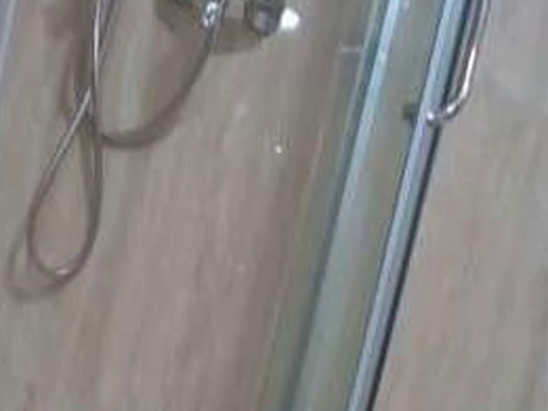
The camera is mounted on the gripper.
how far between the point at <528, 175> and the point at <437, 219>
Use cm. roughly 16.7 centimeters
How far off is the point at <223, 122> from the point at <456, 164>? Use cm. roughly 37.9 centimeters
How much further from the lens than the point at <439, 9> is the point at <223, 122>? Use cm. roughly 33.1 centimeters
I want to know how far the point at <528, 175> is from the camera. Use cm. roughly 123.3 centimeters
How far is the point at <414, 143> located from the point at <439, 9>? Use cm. roughly 11.4 centimeters
